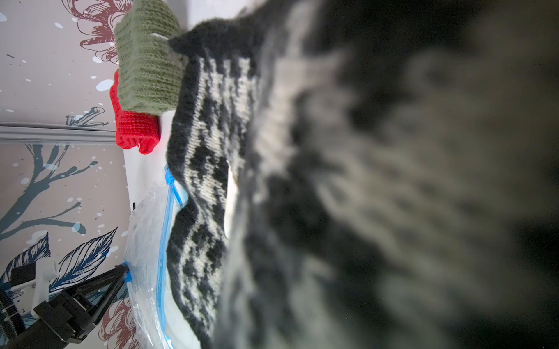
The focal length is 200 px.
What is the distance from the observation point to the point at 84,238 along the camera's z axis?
2.117 ft

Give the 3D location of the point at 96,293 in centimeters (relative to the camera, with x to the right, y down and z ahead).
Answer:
(-32.6, 20.1, 34.7)

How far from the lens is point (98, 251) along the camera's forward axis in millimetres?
657

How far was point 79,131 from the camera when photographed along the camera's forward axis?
2.251 ft

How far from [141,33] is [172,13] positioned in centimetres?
3.7

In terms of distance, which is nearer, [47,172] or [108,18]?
[108,18]

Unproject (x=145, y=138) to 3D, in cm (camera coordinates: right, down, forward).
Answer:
(-23.9, -5.6, 34.7)

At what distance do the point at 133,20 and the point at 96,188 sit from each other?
28.78 inches

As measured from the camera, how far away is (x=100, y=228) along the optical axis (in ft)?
2.219

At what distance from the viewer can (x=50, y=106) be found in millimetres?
576

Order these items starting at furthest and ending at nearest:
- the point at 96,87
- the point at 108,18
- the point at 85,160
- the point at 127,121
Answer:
the point at 85,160 → the point at 96,87 → the point at 108,18 → the point at 127,121

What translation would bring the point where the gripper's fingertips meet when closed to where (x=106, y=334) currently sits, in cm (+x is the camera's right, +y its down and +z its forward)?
(-54.7, 42.3, 52.1)

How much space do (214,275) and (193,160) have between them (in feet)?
0.190

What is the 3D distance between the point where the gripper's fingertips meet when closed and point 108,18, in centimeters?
58.9

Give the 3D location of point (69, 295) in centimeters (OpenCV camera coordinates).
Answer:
(-33.5, 18.3, 31.2)

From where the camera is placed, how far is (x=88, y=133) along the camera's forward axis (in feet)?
2.303

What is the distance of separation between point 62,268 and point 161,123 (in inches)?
25.54

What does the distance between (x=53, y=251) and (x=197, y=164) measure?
83.7cm

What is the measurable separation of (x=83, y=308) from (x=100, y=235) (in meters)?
0.470

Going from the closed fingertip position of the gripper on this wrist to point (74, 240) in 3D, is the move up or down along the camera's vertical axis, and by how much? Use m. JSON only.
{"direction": "down", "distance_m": 0.153}

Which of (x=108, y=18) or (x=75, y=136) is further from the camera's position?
(x=75, y=136)

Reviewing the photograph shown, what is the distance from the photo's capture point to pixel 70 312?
0.991 ft

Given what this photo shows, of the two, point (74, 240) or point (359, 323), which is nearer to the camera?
point (359, 323)

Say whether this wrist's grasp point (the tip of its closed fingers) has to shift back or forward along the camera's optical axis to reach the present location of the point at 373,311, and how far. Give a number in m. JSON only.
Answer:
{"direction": "back", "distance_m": 0.054}

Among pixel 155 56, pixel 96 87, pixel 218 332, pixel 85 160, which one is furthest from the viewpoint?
pixel 85 160

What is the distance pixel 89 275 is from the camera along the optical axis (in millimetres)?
629

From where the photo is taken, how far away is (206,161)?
0.106 meters
